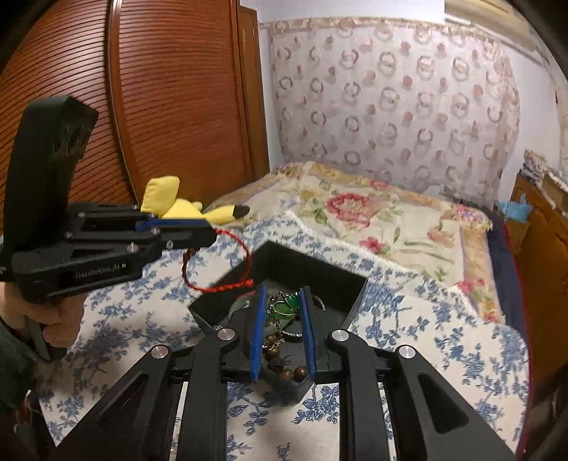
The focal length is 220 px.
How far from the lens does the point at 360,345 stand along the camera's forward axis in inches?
2.82

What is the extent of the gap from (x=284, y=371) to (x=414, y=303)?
177 millimetres

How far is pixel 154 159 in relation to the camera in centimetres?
74.4

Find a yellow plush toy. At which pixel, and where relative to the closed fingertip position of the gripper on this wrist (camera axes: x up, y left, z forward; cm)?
(178, 207), offset (13.4, 32.8, 49.5)

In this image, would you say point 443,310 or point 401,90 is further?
point 401,90

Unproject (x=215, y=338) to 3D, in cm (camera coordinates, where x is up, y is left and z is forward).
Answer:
(-3.8, 2.6, 7.5)

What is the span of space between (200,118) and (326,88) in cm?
128.1

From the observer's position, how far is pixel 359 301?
198mm

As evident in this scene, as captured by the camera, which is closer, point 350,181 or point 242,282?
point 242,282

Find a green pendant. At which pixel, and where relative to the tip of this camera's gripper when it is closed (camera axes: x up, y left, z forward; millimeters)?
(286,309), offset (-36, -3, 89)

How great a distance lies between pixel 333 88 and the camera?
1.533 metres

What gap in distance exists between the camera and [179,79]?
0.685 meters

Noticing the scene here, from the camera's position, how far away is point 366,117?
154.6cm

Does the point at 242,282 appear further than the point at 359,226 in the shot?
No

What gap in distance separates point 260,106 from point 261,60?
51.9 centimetres

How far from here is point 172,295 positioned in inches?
10.60

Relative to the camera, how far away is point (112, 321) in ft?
0.737

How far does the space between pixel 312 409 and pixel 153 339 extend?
0.194 m

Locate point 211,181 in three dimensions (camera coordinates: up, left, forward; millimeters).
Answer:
(300, 370, 1064)

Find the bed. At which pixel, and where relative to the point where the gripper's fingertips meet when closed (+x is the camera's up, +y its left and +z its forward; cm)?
(373,220), offset (11.8, -38.8, 75.6)
